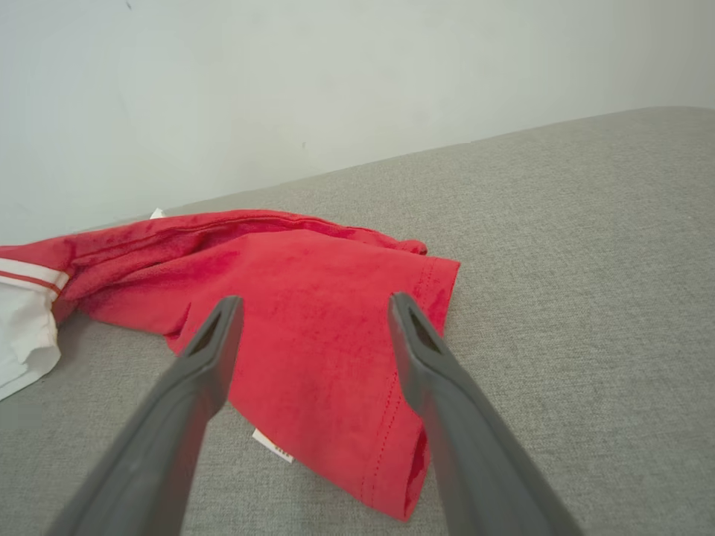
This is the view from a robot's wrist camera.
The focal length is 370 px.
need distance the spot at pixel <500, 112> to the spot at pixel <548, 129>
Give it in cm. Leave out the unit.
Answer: 18.7
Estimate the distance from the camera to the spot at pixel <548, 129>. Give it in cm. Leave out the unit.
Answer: 40.2
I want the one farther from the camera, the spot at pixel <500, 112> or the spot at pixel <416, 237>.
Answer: spot at pixel <500, 112>
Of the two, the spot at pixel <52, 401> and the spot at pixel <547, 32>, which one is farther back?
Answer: spot at pixel <547, 32>
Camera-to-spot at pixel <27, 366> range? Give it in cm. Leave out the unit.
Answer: 22.4
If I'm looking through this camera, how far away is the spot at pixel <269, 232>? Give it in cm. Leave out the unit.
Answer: 24.8
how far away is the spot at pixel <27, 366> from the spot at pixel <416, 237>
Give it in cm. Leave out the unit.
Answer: 28.7
